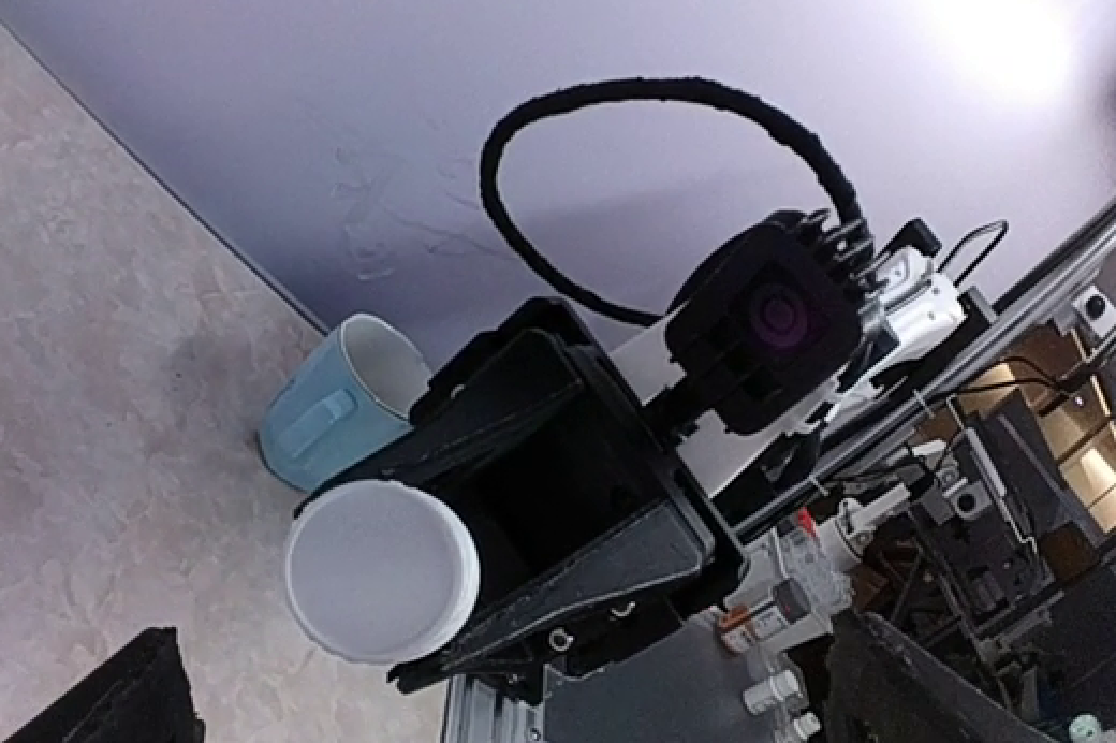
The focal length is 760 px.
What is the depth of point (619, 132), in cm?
64.6
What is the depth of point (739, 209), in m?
0.667
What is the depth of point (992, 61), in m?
0.587
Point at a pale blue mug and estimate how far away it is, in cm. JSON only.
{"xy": [342, 404], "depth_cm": 44.4}
